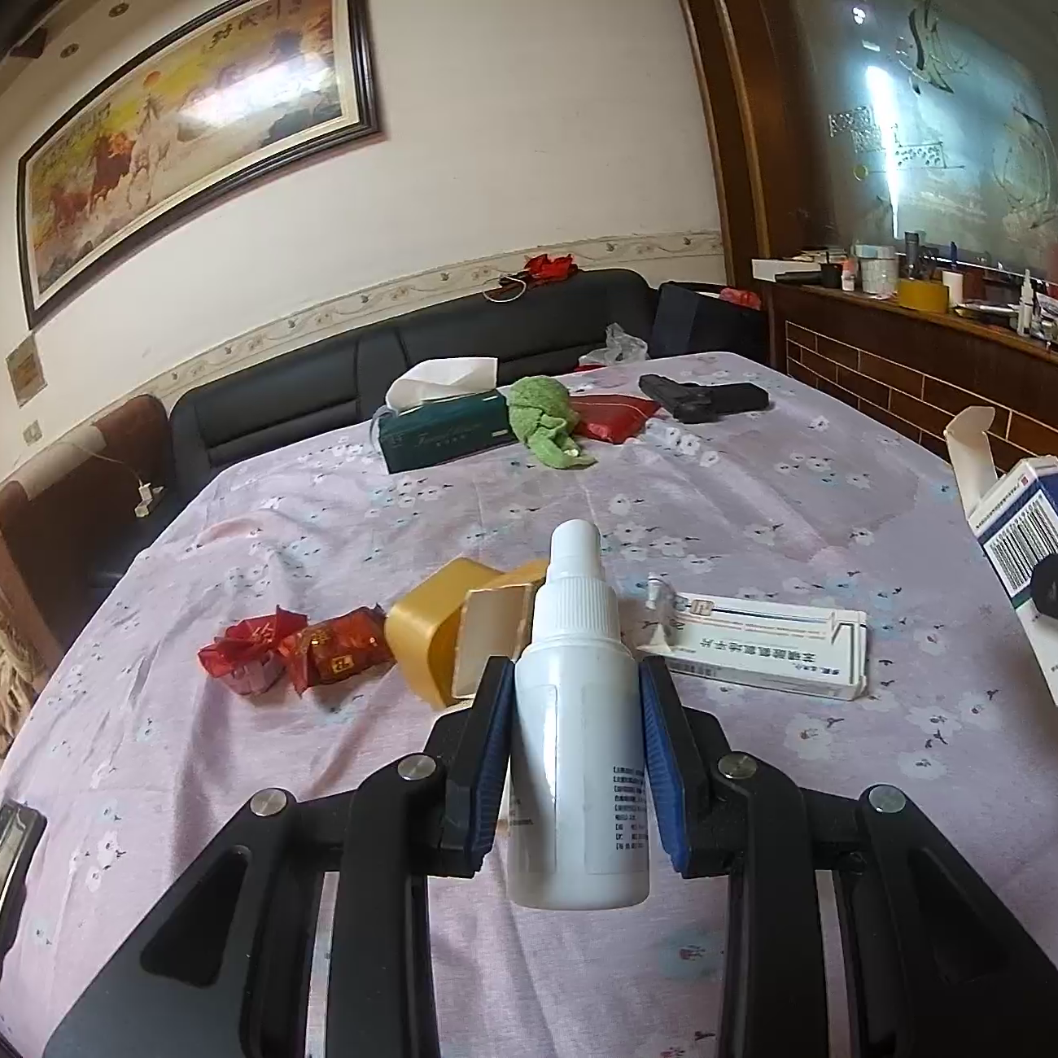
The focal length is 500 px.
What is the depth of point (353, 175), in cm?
127.7
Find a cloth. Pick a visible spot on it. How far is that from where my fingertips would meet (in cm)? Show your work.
Where the fingertips would meet: at (577, 671), depth ≈ 13.1 cm
Cloth: at (541, 417), depth ≈ 49.1 cm
Ahead = object depth − fingertip depth = 49.1 − 13.1 = 36.0 cm
Right of the fingertips ≈ -3.7 cm
Down from the fingertips ≈ -15.9 cm
Distance = √(ahead² + right² + down²) = √(36.0² + (-3.7)² + (-15.9)²) = 39.5 cm
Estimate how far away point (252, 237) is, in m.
1.294
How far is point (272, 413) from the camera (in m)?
1.401
